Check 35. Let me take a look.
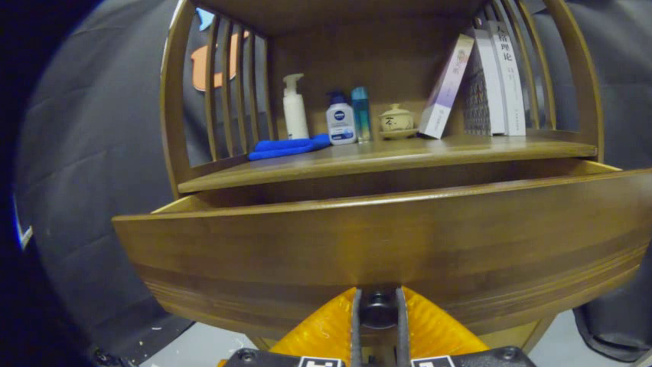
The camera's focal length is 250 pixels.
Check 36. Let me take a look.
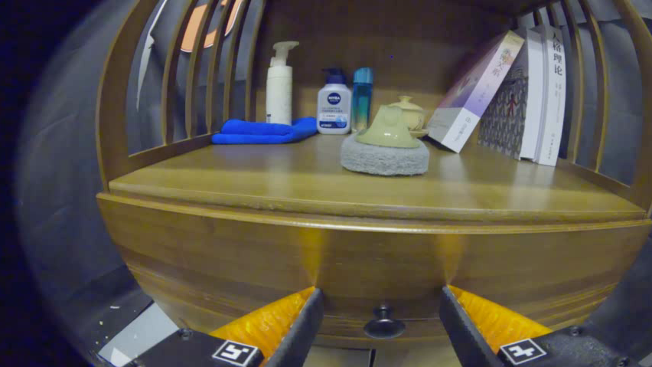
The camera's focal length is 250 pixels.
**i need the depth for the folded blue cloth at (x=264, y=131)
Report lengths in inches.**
Approximately 13.3 in

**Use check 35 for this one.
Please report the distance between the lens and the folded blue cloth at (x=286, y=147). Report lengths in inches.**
Approximately 18.0 in

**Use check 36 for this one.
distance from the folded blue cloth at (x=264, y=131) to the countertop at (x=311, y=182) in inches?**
Approximately 8.4 in

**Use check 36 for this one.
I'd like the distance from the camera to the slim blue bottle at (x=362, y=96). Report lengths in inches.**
Approximately 15.8 in

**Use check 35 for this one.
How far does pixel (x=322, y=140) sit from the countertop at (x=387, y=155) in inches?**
Approximately 11.3 in

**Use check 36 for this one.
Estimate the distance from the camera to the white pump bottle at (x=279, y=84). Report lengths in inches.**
Approximately 15.0 in

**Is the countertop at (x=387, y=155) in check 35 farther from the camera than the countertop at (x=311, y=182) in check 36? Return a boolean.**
True

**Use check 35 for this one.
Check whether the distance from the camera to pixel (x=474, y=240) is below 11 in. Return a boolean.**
True

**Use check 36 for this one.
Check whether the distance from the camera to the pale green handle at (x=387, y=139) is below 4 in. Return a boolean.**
False

